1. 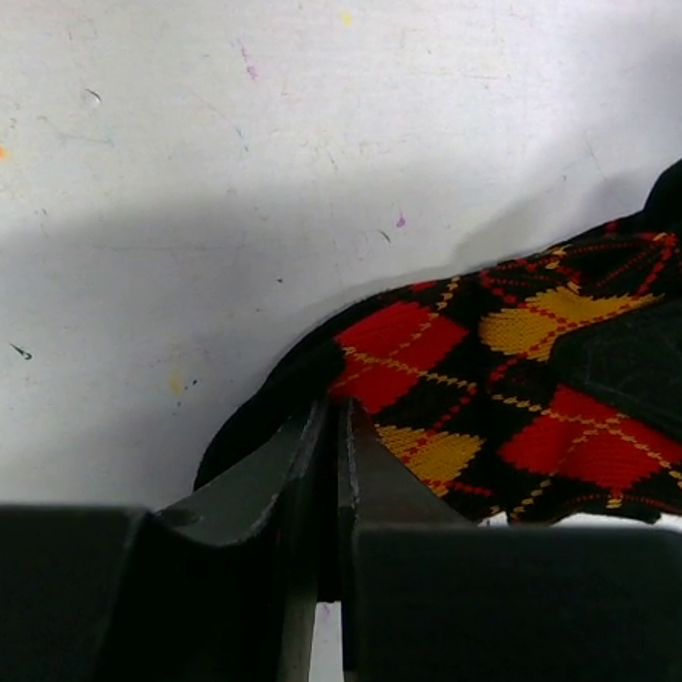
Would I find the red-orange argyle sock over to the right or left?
right

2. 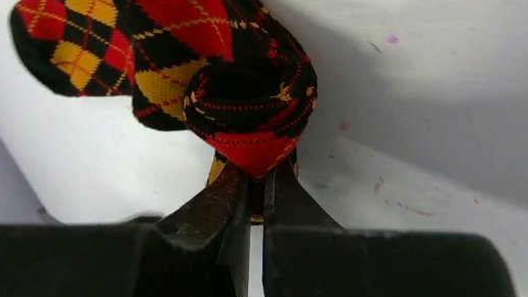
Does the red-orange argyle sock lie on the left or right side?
left

